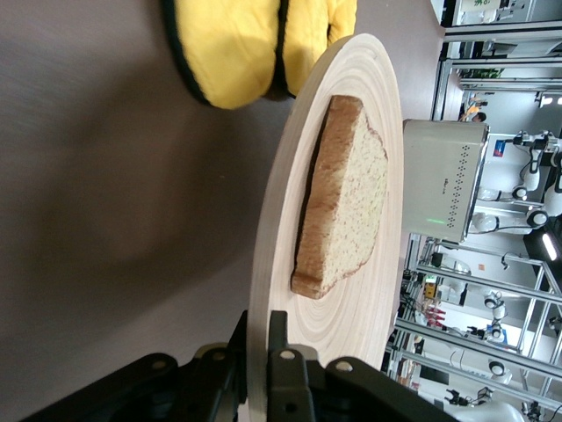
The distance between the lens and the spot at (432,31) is 96.8 centimeters.
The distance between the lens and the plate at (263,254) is 12.9 centimeters.
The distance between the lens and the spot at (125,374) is 10.7 centimeters.
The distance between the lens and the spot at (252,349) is 12.3 centimeters.
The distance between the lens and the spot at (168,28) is 16.8 centimeters.
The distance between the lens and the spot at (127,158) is 16.2 centimeters.
